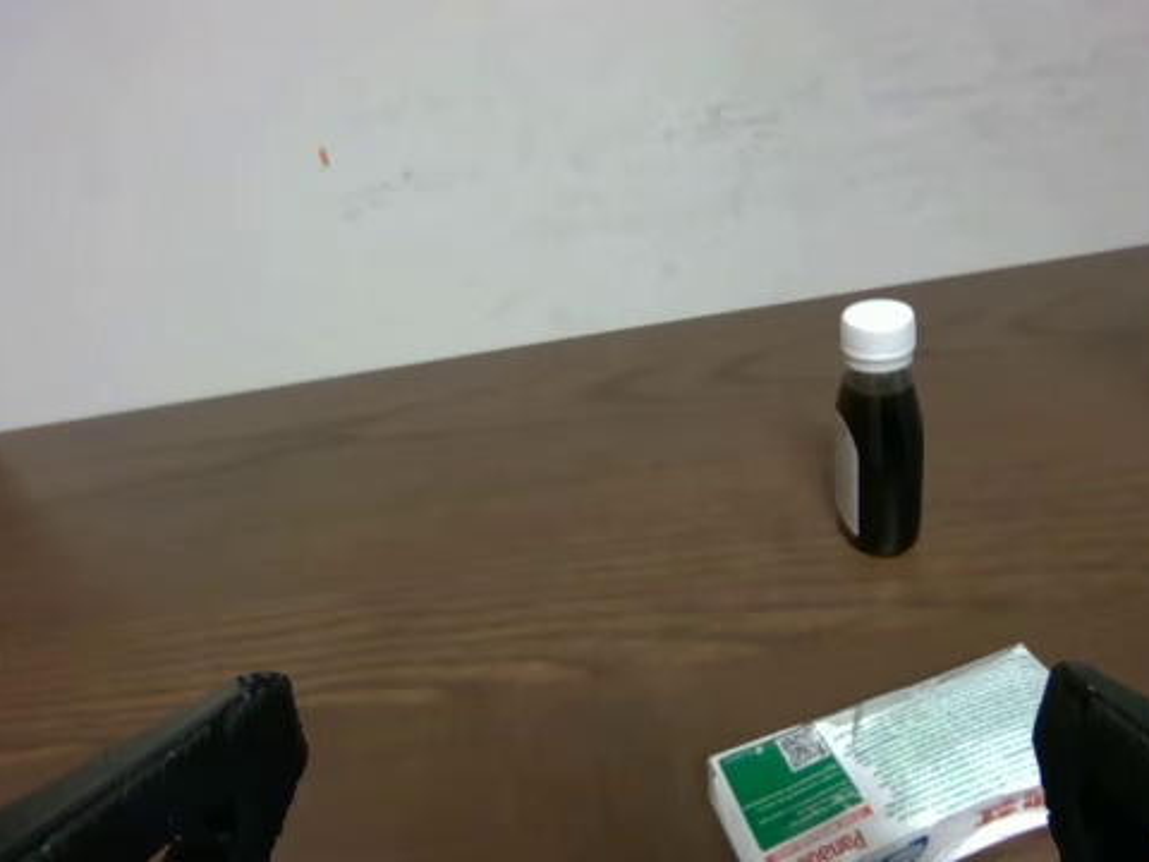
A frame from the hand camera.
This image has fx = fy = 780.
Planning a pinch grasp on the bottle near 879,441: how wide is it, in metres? ~0.035 m.
